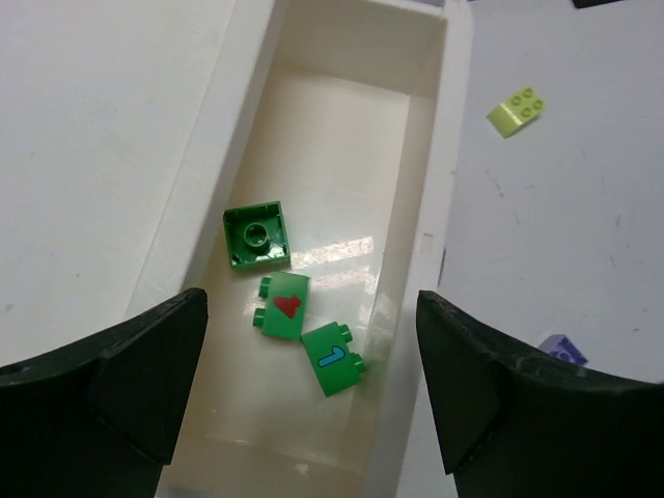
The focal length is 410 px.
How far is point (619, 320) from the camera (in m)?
0.398
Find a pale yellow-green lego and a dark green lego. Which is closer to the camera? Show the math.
Pale yellow-green lego: pixel (524, 106), depth ≈ 42.4 cm
Dark green lego: pixel (284, 291), depth ≈ 20.8 cm
Comparison: 20.8 < 42.4
Answer: dark green lego
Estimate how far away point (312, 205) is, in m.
0.246
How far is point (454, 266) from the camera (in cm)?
40.5
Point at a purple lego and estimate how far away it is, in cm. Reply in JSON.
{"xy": [558, 347], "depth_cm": 36.9}
